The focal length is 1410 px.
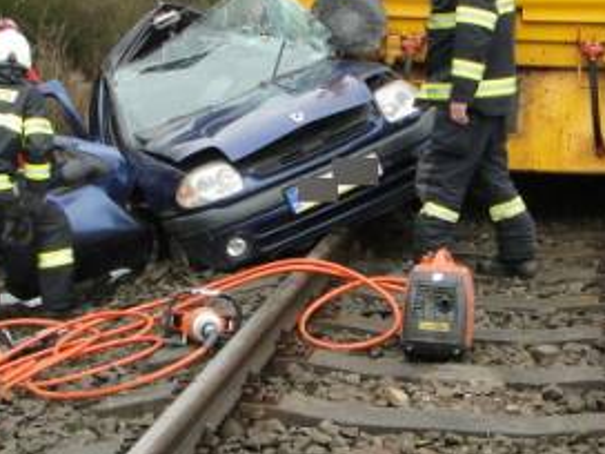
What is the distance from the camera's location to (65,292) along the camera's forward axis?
284 inches

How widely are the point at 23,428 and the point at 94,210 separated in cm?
253

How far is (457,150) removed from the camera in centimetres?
707

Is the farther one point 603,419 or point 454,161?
point 454,161

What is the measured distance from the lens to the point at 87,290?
25.1 feet

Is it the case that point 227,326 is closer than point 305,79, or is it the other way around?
point 227,326

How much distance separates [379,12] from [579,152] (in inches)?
56.5

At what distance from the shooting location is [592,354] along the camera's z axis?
579 centimetres

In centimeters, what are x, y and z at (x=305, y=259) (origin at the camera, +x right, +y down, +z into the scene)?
(2, 16, 680)

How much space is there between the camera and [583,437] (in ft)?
15.9

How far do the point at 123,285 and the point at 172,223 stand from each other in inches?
18.6

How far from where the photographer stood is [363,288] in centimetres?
680

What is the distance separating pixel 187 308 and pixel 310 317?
646 millimetres

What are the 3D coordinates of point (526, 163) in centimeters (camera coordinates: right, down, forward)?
(132, -37, 831)

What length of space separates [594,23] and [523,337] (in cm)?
268

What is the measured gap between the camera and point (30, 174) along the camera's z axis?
7.02m

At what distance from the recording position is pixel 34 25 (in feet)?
59.9

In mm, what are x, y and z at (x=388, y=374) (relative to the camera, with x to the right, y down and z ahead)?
(337, 582, 5551)

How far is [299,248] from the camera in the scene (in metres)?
7.47

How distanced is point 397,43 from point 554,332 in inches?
110

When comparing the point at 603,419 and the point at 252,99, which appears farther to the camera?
the point at 252,99
